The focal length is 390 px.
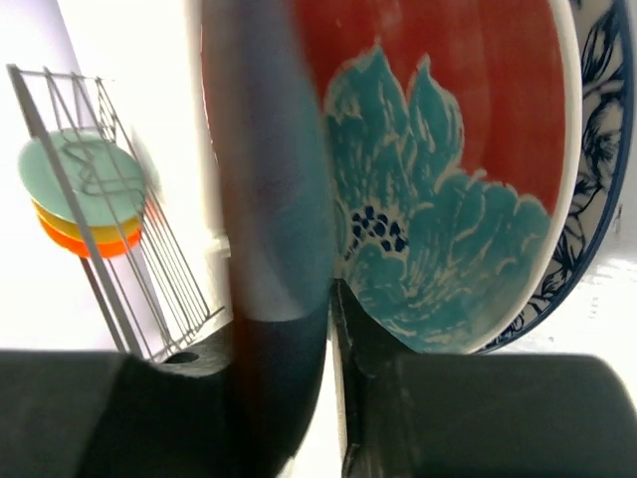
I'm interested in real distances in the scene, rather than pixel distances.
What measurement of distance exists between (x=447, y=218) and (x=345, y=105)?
0.07 meters

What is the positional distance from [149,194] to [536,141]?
22.79 inches

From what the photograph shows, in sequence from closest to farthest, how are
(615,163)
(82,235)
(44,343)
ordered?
(615,163) < (82,235) < (44,343)

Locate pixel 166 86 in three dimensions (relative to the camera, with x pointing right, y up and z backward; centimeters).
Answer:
(-16.7, 15.6, -40.3)

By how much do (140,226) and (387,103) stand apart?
0.52m

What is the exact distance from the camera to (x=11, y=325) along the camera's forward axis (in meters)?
0.74

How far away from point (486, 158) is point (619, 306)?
68 millimetres

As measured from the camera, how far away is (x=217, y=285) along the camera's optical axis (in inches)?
18.74

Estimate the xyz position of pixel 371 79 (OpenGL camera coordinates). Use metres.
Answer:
(0.018, 0.063, -0.157)

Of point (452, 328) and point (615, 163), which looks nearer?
point (615, 163)

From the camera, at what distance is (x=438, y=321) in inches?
6.08

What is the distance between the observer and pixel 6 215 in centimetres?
71.4

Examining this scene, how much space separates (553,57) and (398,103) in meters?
0.06

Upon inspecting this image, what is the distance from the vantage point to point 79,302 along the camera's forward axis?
804 mm

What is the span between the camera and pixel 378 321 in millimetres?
98

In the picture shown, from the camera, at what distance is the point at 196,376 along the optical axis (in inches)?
2.41

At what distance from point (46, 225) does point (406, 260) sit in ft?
1.69

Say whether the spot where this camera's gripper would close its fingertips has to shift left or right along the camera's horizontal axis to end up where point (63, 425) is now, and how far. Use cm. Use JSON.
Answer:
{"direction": "left", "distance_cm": 1.8}

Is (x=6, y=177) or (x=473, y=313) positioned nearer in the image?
(x=473, y=313)

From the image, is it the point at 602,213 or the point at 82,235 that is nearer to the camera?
the point at 602,213

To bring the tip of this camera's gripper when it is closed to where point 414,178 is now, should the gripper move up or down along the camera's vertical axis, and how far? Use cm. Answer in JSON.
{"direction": "up", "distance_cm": 4.2}

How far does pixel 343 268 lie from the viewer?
0.21m

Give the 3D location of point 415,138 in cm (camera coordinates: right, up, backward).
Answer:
(3.3, 3.7, -14.8)

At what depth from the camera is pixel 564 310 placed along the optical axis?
14.5 centimetres

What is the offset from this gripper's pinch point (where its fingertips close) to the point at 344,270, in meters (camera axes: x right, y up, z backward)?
(0.015, 0.001, -0.063)

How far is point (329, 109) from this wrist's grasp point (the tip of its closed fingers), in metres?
0.09

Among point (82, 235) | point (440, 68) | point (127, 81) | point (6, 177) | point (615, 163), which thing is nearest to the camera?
point (615, 163)
